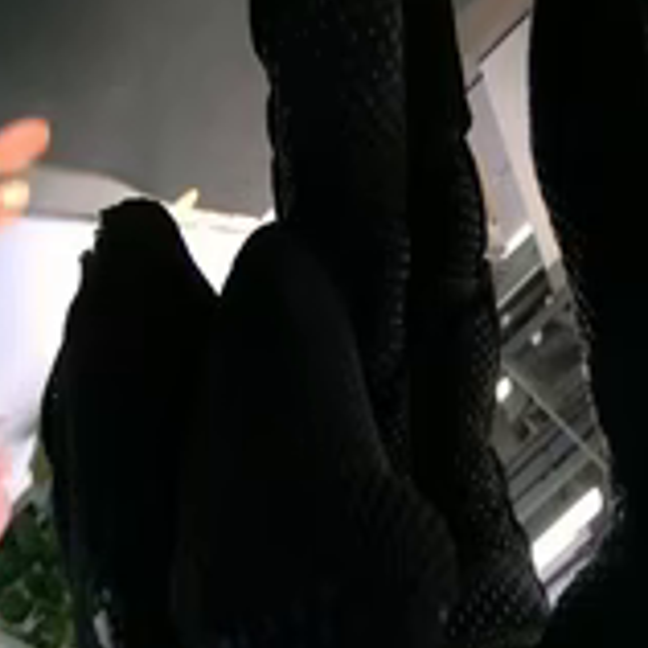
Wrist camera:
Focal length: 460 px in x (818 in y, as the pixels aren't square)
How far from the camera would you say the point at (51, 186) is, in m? 0.138 metres.
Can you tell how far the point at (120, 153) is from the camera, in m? 0.148 metres.
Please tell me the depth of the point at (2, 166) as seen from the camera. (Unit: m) 0.118 metres.
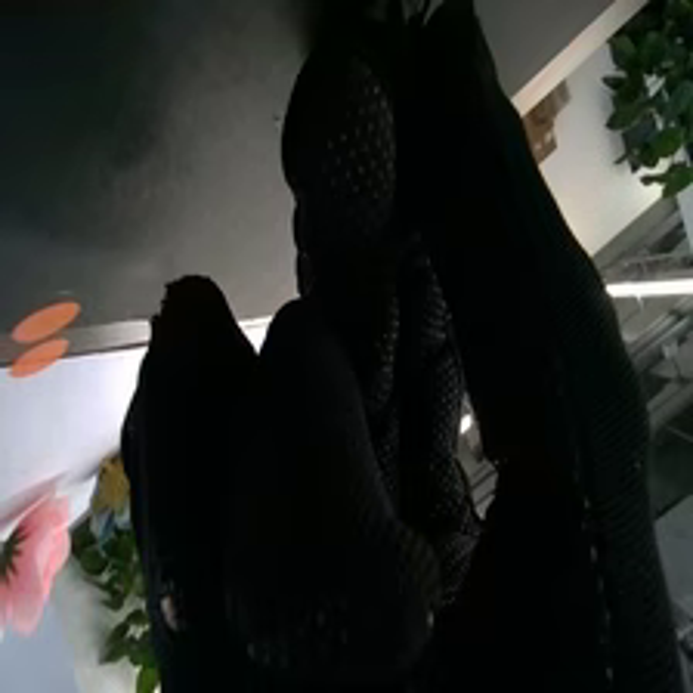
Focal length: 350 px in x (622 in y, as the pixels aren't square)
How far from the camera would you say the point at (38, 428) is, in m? 0.146 metres.
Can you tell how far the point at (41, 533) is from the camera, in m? 0.204 metres.
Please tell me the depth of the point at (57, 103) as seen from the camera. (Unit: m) 0.060 metres.
